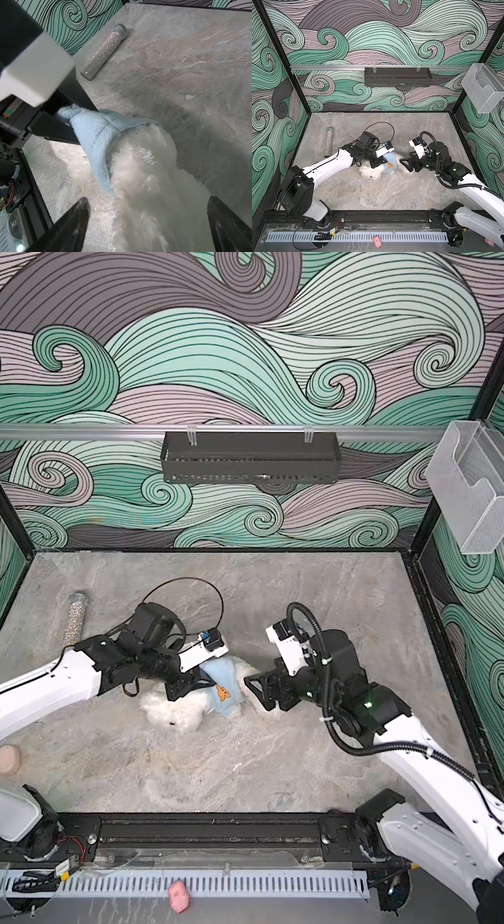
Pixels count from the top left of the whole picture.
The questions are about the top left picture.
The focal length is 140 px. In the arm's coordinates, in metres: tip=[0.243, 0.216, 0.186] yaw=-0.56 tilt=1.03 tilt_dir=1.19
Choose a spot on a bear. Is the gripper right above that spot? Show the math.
Bear: at (145, 175)
Spot straight below the gripper: (176, 210)
Offset right in the picture ~ -0.004 m
Offset up in the picture ~ 0.021 m
Picture right, in the arm's axes = (cos(yaw), sin(yaw)) = (cos(-0.56), sin(-0.56)) = (0.847, -0.531)
Picture up, in the arm's axes = (-sin(yaw), cos(yaw)) = (0.531, 0.847)
Move = offset right * picture right + offset up * picture up = -0.004 * (0.847, -0.531) + 0.021 * (0.531, 0.847) = (0.008, 0.020) m
Target = tip + move = (0.243, 0.216) + (0.008, 0.020) = (0.251, 0.236) m
Distance to move = sqrt(0.008**2 + 0.020**2) = 0.022 m
Lined up (within 0.02 m)? 0.022 >= 0.02, so no
